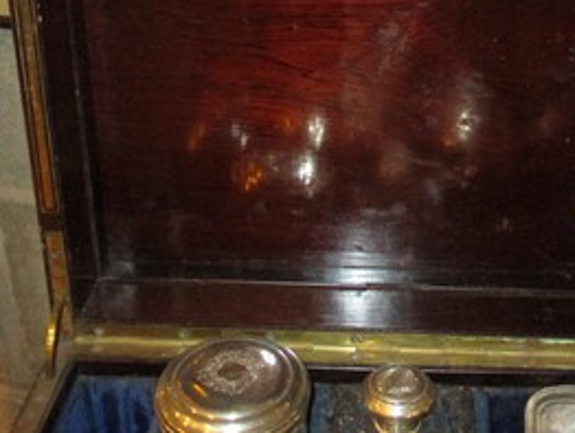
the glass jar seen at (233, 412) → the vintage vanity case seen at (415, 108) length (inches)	6.0
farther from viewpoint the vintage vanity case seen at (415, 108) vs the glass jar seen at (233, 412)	vintage vanity case
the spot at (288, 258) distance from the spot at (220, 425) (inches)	4.7
